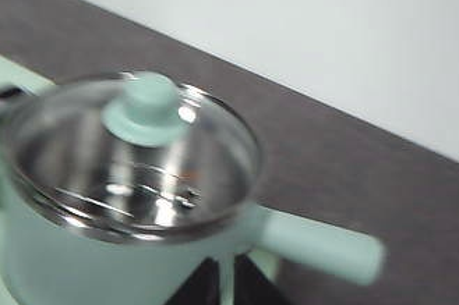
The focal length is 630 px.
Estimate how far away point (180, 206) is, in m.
0.44
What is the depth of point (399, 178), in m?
0.68
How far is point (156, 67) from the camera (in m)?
0.77
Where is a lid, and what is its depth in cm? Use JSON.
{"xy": [130, 158], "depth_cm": 43.9}
